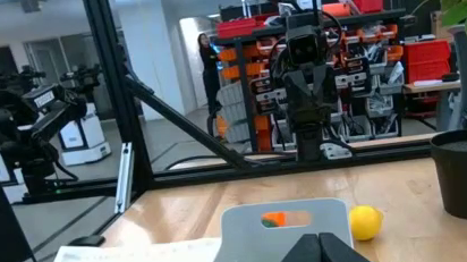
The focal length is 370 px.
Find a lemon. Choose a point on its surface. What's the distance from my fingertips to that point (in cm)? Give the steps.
Where the fingertips would meet: pixel (316, 248), depth: about 10.9 cm
Lemon: pixel (365, 217), depth: about 45.1 cm
Forward = object depth - fingertip depth = 45.1 - 10.9 = 34.2 cm
Right of the fingertips: about 9.4 cm
Down from the fingertips: about 2.0 cm
Distance = sqrt(forward^2 + right^2 + down^2) = sqrt(34.2^2 + 9.4^2 + 2.0^2) = 35.5 cm
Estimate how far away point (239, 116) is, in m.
2.921
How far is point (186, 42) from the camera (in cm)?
520.5
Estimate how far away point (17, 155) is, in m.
0.721
